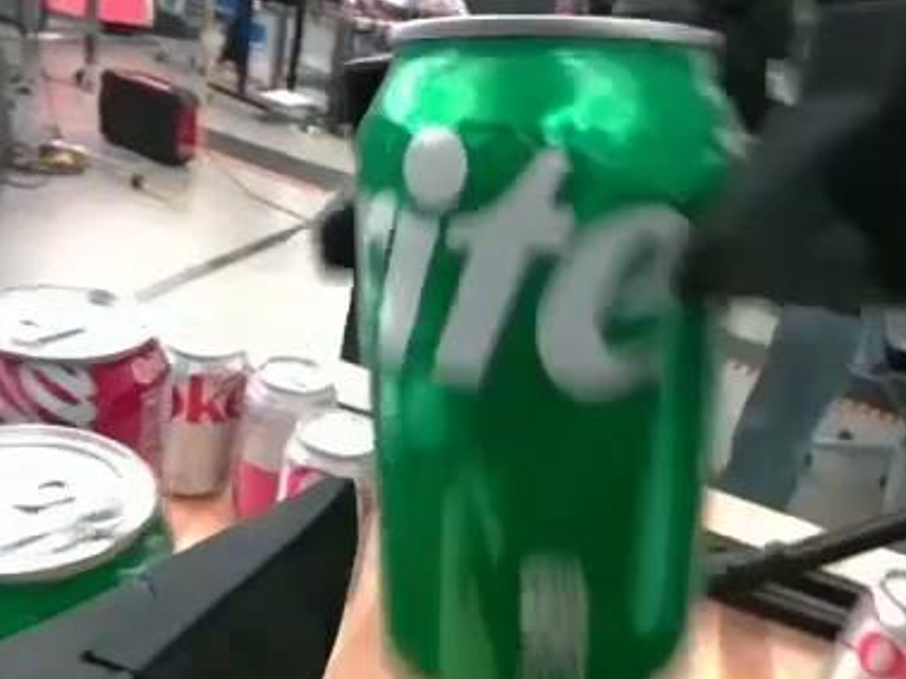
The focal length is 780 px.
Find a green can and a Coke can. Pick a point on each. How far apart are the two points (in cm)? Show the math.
Green can: at (548, 144), depth ≈ 11.0 cm
Coke can: at (288, 395), depth ≈ 52.8 cm
Offset in the image plane ≈ 17.9 cm
Depth offset = 52.8 − 11.0 = 41.8 cm
Total distance = √(offset in the image plane² + depth offset²) = √(17.9² + 41.8²) = 45.5 cm
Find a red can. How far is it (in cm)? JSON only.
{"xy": [53, 359], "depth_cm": 22.2}
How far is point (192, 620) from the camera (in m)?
0.066
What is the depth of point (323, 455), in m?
0.486
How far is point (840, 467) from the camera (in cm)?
286.4
